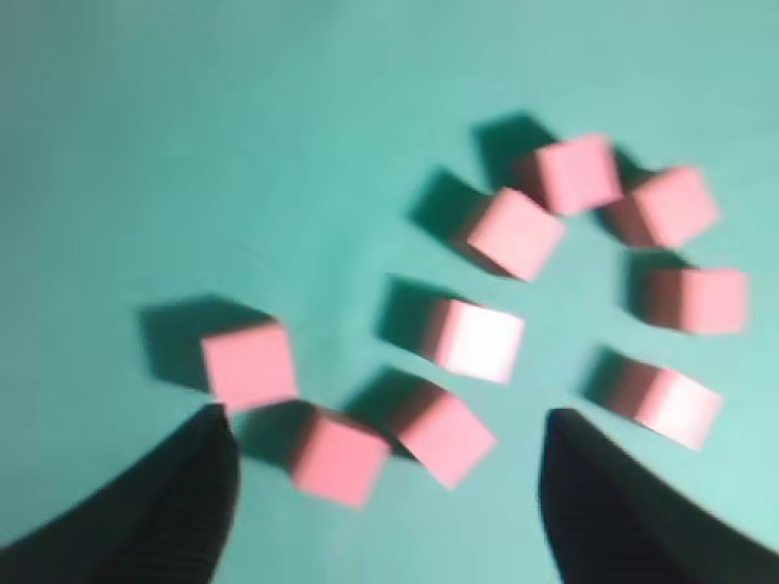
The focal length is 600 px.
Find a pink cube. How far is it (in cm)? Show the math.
Pixel: (670, 207)
Opposite edges: (647, 180), (681, 245)
Span in the image = sqrt((681 - 647)**2 + (245 - 180)**2) = 73 px
Real span ~ 3.6 cm
Depth = focal length * real span / span in the image = 600 * 3.6 / 73 = 29.6 cm
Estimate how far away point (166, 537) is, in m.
0.080
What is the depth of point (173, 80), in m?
0.258
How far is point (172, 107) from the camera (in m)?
0.258
